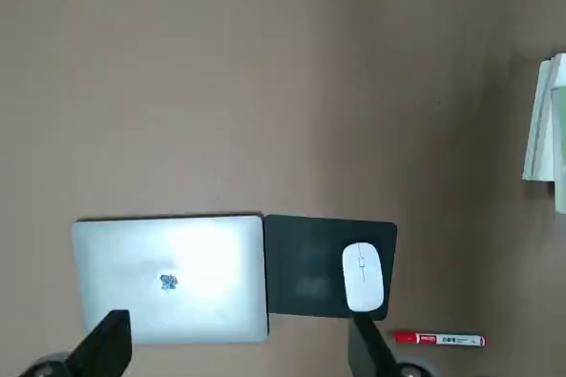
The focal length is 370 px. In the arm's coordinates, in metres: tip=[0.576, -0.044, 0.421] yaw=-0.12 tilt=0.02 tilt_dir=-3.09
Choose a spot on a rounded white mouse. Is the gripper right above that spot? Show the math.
Rounded white mouse: at (363, 277)
Going straight down, the gripper lands at: (266, 193)
Error right in the picture ≈ 0.148 m
Error up in the picture ≈ -0.126 m
Picture right, in the arm's axes = (cos(yaw), sin(yaw)) = (cos(-0.12), sin(-0.12)) = (0.993, -0.120)
Picture up, in the arm's axes = (-sin(yaw), cos(yaw)) = (0.120, 0.993)
Move = error right * picture right + error up * picture up = 0.148 * (0.993, -0.120) + (-0.126) * (0.120, 0.993) = (0.132, -0.143) m
New position = tip + move = (0.576, -0.044) + (0.132, -0.143) = (0.708, -0.187) m
Distance to move = sqrt(0.132^2 + (-0.143)^2) = 0.195 m
Lined up (within 0.02 m)? 0.195 >= 0.02, so no
